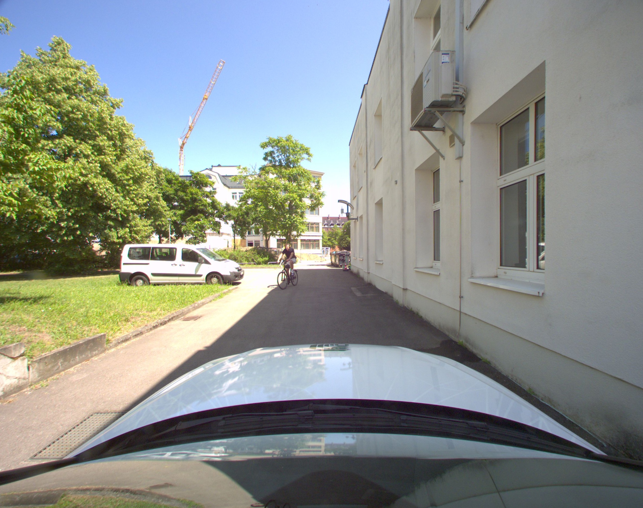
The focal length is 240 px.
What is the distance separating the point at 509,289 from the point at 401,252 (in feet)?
11.3

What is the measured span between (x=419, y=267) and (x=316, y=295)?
11.9 ft

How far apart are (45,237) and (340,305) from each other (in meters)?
18.5

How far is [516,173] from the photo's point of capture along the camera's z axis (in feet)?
10.4

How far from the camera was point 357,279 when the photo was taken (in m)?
11.9

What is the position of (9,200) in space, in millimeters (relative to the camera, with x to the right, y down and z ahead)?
(-5444, -882, 4143)

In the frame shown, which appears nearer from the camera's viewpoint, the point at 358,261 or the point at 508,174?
the point at 508,174

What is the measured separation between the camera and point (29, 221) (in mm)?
12708

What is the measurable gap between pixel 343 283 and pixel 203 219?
811 inches

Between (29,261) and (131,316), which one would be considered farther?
(29,261)

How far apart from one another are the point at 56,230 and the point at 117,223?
9.34ft

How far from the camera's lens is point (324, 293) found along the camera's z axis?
8.50 m

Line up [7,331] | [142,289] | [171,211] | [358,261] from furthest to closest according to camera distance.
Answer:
[171,211] → [358,261] → [142,289] → [7,331]

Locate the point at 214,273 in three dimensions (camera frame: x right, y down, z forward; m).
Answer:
(-4.80, 0.90, 10.34)

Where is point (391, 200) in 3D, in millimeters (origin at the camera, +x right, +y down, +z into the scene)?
(1882, -1464, 6868)

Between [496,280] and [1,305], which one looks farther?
[1,305]

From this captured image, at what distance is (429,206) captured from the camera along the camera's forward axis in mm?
5615

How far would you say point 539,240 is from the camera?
2.40m

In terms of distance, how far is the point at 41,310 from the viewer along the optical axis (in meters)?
4.66

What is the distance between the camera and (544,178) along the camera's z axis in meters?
2.37

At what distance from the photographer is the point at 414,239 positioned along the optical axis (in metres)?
5.60

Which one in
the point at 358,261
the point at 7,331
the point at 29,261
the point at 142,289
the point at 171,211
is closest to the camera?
the point at 7,331

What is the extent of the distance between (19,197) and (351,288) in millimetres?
8494
